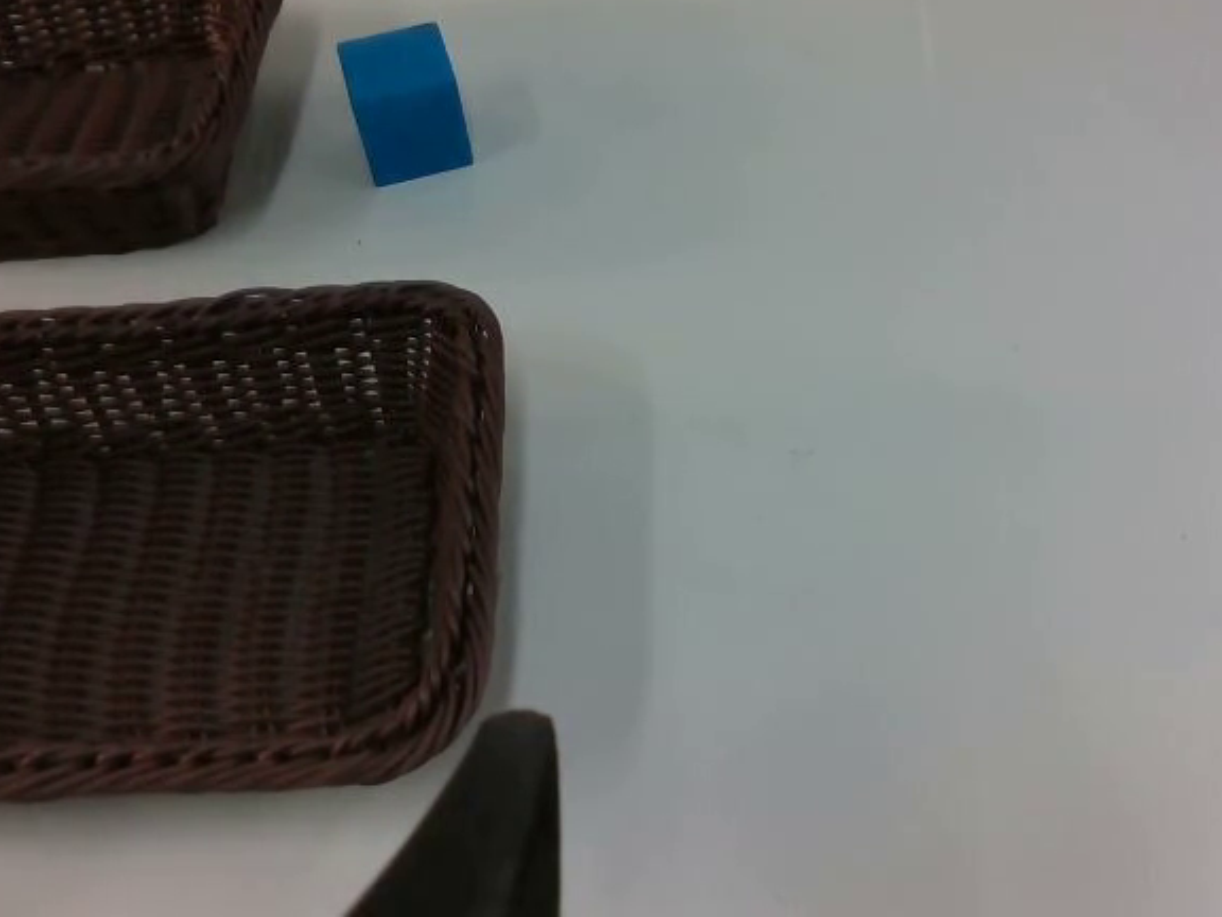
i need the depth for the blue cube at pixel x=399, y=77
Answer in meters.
Approximately 0.588 meters
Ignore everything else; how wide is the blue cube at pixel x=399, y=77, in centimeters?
Approximately 4.7 centimeters
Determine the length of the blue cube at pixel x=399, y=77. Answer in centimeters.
Approximately 6.6 centimeters
